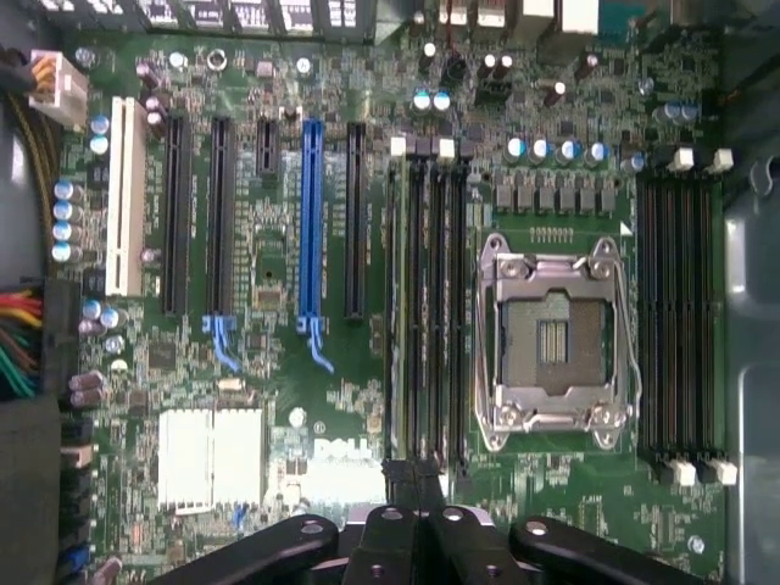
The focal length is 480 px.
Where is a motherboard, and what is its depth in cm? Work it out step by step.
Pixel: (427, 243)
Endpoints: (85, 300), (722, 295)
Span in pixels = √((722 − 85)² + (300 − 295)²) = 637 px
Actual span ≈ 30.9 cm
Distance = focal length × actual span / span in pixels = 480 × 30.9 / 637 = 23.3 cm
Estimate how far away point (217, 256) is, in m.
0.221
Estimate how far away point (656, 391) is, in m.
0.237
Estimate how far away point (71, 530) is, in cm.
20.8
